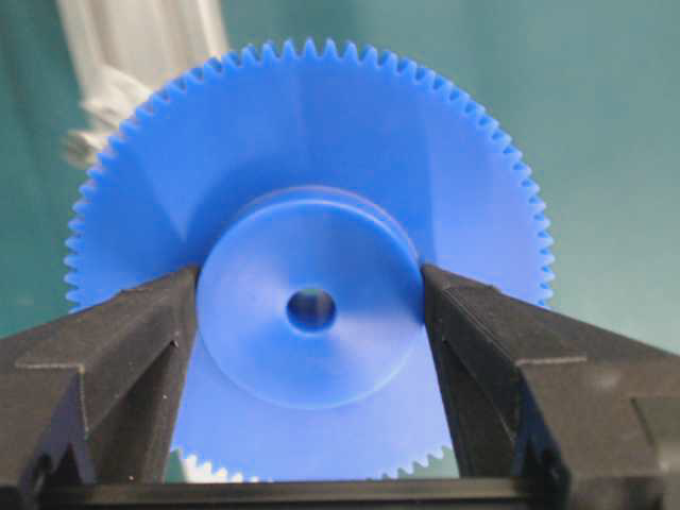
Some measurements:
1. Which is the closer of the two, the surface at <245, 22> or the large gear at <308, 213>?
The surface at <245, 22> and the large gear at <308, 213> differ in depth, and the closer of them is the large gear at <308, 213>.
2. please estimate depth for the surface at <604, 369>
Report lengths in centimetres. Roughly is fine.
The z-distance from the camera to the surface at <604, 369> is 9 cm.
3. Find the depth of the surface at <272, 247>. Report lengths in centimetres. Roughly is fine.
The distance between the lens and the surface at <272, 247> is 15 cm.
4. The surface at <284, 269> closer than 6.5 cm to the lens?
no
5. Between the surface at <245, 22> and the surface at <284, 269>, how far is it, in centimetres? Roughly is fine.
The direct distance between the surface at <284, 269> and the surface at <245, 22> works out to 18 cm.
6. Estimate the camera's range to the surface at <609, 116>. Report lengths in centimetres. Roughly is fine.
The surface at <609, 116> has a depth from the camera of 30 cm.
